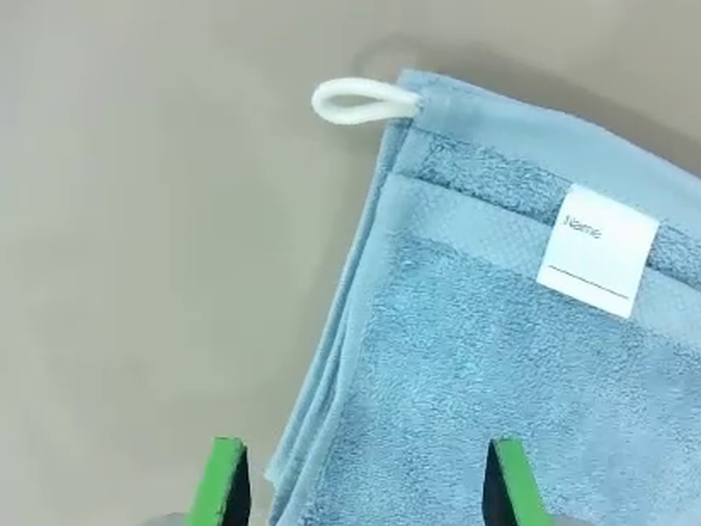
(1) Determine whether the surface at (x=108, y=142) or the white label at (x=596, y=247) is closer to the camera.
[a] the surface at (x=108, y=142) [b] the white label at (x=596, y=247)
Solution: b
